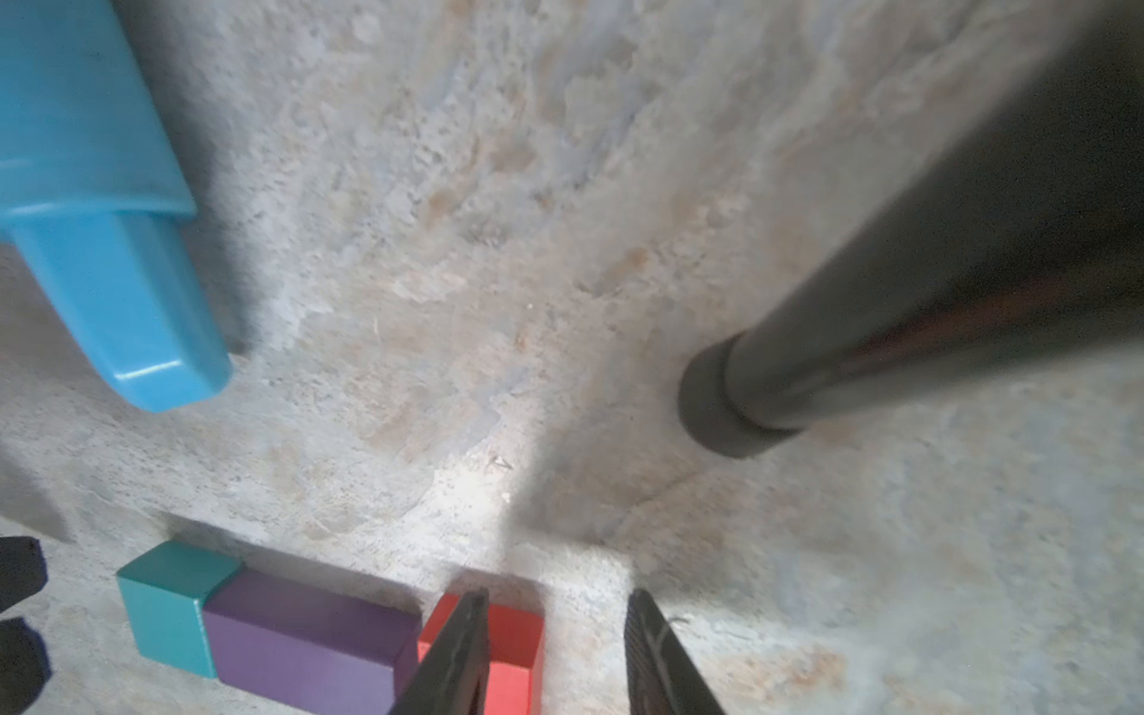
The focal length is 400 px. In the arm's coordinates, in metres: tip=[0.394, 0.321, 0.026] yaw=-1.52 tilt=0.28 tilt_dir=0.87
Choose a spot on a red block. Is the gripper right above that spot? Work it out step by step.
Red block: at (514, 627)
Going straight down, the gripper lands at: (567, 570)
Gap right in the picture: about -0.013 m
Gap up in the picture: about -0.014 m
Picture right, in the arm's axes = (cos(yaw), sin(yaw)) = (cos(-1.52), sin(-1.52)) = (0.051, -0.999)
Picture up, in the arm's axes = (-sin(yaw), cos(yaw)) = (0.999, 0.051)
Move = gap right * picture right + gap up * picture up = -0.013 * (0.051, -0.999) + (-0.014) * (0.999, 0.051) = (-0.015, 0.012) m
New position = tip + move = (0.394, 0.321) + (-0.015, 0.012) = (0.379, 0.333) m
Distance to move = sqrt((-0.015)^2 + 0.012^2) = 0.019 m
Lined up (within 0.02 m)? 0.019 < 0.02, so yes
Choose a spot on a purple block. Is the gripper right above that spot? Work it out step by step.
Purple block: at (316, 649)
Going straight down, the gripper lands at: (567, 570)
Gap right in the picture: about -0.066 m
Gap up in the picture: about -0.023 m
Picture right, in the arm's axes = (cos(yaw), sin(yaw)) = (cos(-1.52), sin(-1.52)) = (0.051, -0.999)
Picture up, in the arm's axes = (-sin(yaw), cos(yaw)) = (0.999, 0.051)
Move = gap right * picture right + gap up * picture up = -0.066 * (0.051, -0.999) + (-0.023) * (0.999, 0.051) = (-0.026, 0.065) m
New position = tip + move = (0.394, 0.321) + (-0.026, 0.065) = (0.368, 0.386) m
Distance to move = sqrt((-0.026)^2 + 0.065^2) = 0.070 m
Lined up (within 0.02 m)? 0.070 >= 0.02, so no
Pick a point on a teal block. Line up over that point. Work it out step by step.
Teal block: at (168, 582)
Going straight down, the gripper lands at: (567, 570)
Gap right in the picture: about -0.116 m
Gap up in the picture: about -0.013 m
Picture right, in the arm's axes = (cos(yaw), sin(yaw)) = (cos(-1.52), sin(-1.52)) = (0.051, -0.999)
Picture up, in the arm's axes = (-sin(yaw), cos(yaw)) = (0.999, 0.051)
Move = gap right * picture right + gap up * picture up = -0.116 * (0.051, -0.999) + (-0.013) * (0.999, 0.051) = (-0.019, 0.115) m
New position = tip + move = (0.394, 0.321) + (-0.019, 0.115) = (0.375, 0.436) m
Distance to move = sqrt((-0.019)^2 + 0.115^2) = 0.117 m
Lined up before the move (within 0.02 m)? 0.117 >= 0.02, so no
